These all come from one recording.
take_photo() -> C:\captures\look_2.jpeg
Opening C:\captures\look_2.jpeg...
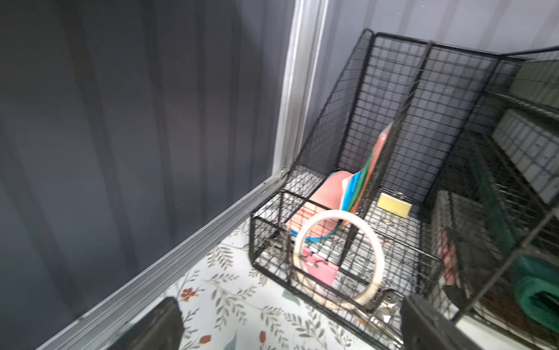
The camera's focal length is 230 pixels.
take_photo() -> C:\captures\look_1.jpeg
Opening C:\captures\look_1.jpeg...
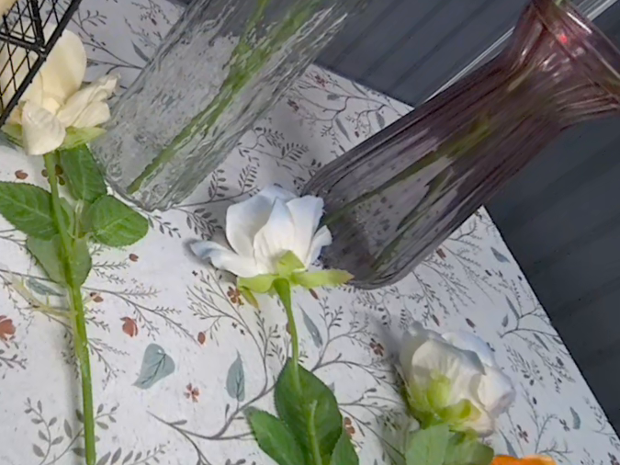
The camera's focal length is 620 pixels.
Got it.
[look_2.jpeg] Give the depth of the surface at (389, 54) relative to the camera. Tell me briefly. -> I'd estimate 38 cm.
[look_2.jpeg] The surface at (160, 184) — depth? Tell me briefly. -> 28 cm, roughly.
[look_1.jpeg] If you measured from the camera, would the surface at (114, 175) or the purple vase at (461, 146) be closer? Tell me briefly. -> Looks like the surface at (114, 175).
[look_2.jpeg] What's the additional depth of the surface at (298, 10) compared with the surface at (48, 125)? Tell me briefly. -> It's 21 cm deeper.
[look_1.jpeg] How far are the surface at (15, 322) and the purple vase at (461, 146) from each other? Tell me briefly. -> Just about 32 cm.
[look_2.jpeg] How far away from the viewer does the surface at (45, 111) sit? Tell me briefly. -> 17 cm.
